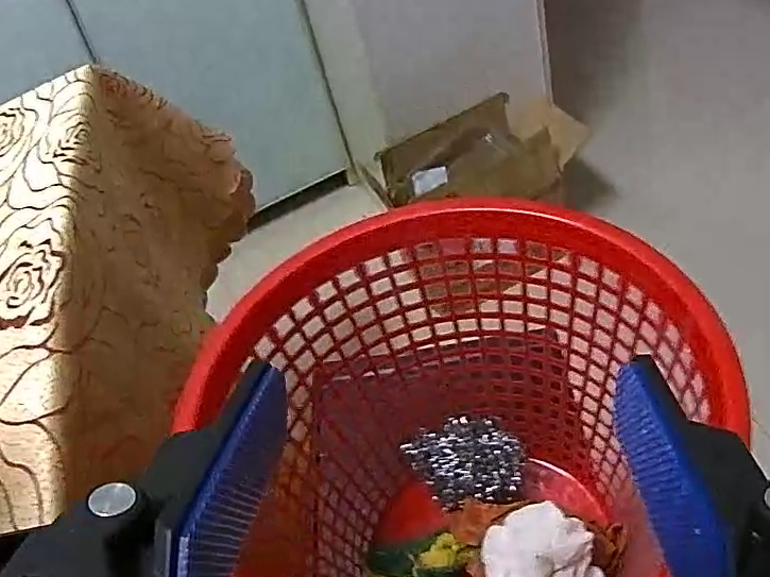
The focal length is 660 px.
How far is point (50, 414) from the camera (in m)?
0.226
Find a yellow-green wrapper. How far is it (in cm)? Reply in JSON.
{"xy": [420, 565], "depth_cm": 30.6}
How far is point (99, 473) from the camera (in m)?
0.232
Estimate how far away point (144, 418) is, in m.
0.307
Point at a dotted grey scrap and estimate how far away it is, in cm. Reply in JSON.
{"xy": [466, 458], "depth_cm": 33.4}
